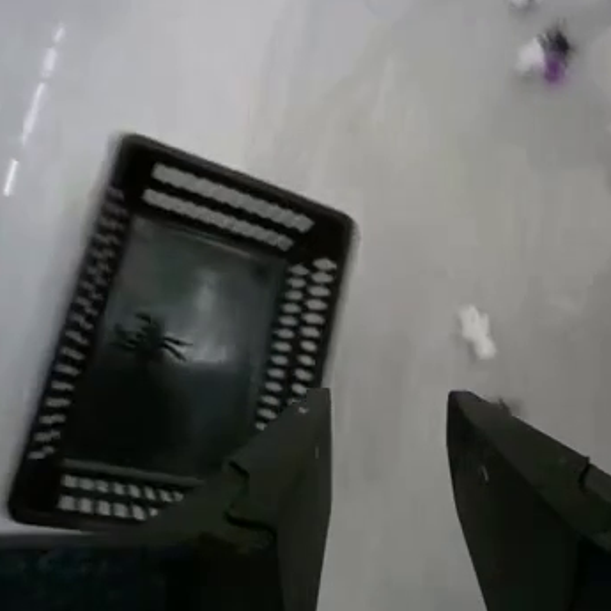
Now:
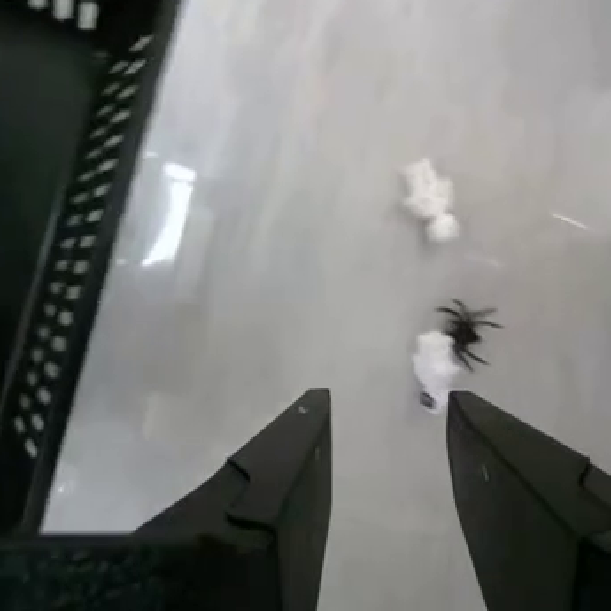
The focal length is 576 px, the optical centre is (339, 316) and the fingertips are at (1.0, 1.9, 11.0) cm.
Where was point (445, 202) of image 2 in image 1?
[485, 330]
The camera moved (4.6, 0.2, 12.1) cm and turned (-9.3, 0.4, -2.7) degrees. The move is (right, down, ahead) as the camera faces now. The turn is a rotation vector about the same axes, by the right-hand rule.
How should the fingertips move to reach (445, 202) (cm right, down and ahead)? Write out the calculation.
In image 1: (485, 330)
Lens distortion: small
Corrected for the turn = (485, 330) rotated by (9.3, -0.4, 2.7) degrees = (483, 243)
Shift in y = 243 - 202 = 41 px
Pixels from centre = 243 - 316 = -73 px
Depth = (focal length × move down - pixels from centre × move ahead) / shift = (576 × 0.2 - (-73) × 12.1) / 41 = (115.2 - (-883.3)) / 41 = 998.5 / 41 = 24.4 cm
Right of the camera = (x - centre x) × depth / focal length = (445 - 339) × 24.4 / 576 = 4.5 cm
Down from the camera = (y - centre y) × depth / focal length = (202 - 316) × 24.4 / 576 = -4.8 cm
From the fingertips = (right, down, depth) - fingertips = (4.5, -4.8, 24.4) - (1.0, 1.9, 11.0) = (3.5, -6.7, 13.4) cm
Between the fingers? no
